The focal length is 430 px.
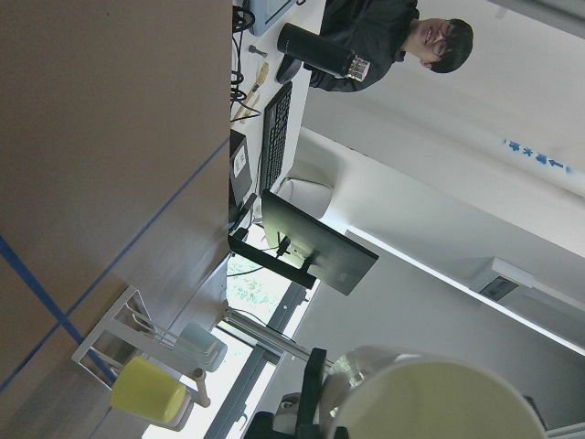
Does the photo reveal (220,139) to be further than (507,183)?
No

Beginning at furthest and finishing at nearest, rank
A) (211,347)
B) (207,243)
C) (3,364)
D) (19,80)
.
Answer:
(207,243) > (211,347) > (3,364) > (19,80)

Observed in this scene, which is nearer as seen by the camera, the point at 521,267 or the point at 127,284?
the point at 127,284

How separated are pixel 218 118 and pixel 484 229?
2.024 meters

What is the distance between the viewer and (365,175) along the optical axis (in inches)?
96.79

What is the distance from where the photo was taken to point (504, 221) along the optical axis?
7.300 ft

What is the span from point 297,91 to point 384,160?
1.095 m

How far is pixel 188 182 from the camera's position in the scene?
2.271ft

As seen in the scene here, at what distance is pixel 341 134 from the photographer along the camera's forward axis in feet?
7.895

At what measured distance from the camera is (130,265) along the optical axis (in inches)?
25.08

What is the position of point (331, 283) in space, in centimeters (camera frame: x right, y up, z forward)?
(12.2, -19.5, 135.4)

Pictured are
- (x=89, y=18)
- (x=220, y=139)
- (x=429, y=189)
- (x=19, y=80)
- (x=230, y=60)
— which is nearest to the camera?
(x=19, y=80)

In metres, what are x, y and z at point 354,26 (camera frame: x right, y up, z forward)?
(0.218, 0.696, 1.510)

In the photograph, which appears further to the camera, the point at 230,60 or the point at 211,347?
the point at 211,347

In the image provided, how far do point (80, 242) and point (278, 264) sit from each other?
29.75 inches

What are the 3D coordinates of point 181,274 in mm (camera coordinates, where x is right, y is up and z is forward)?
(-226, -107, 861)

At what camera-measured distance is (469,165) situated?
2.354m

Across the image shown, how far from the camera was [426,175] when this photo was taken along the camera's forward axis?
7.594 feet

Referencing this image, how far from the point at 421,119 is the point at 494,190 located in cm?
56.8

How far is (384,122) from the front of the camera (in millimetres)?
2462

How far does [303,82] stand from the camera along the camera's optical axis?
1.379 meters

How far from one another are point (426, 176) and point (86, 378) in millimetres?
2010

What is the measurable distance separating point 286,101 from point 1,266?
0.974m
